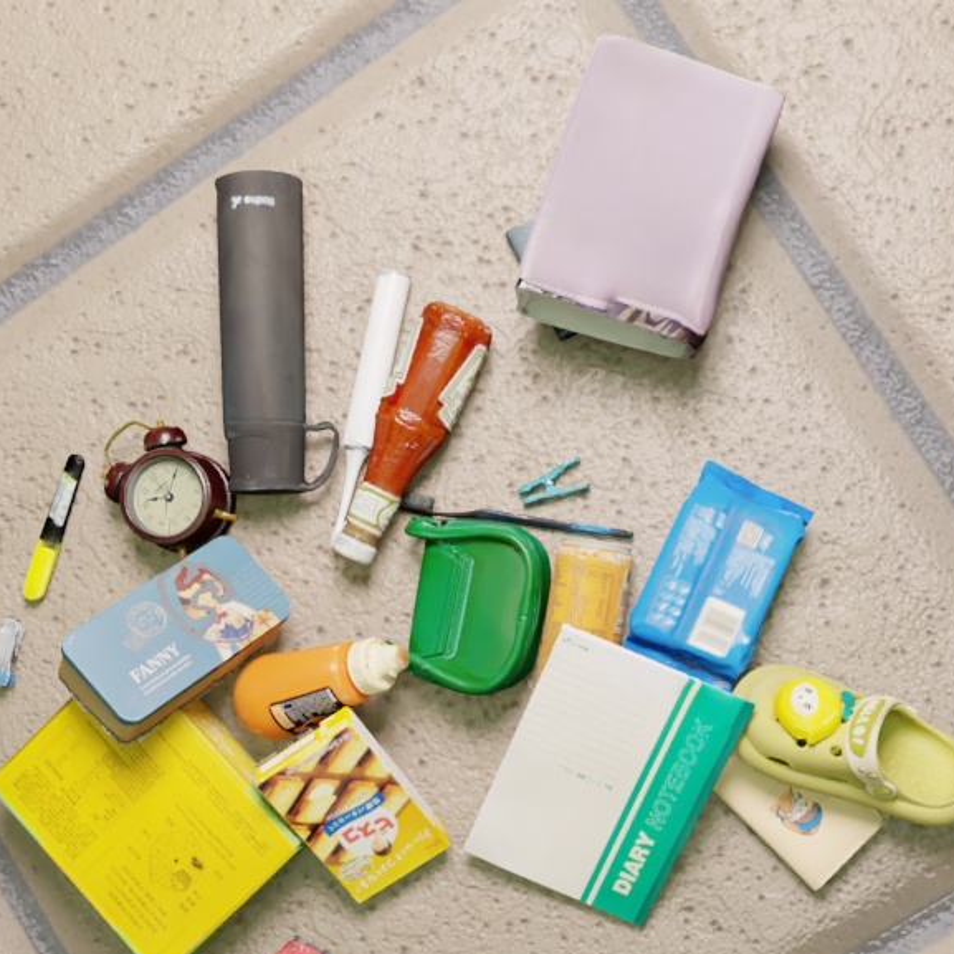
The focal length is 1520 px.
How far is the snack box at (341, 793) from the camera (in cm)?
114.7
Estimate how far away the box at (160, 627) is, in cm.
113.9
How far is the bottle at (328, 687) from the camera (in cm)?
114.6
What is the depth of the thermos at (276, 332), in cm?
117.9
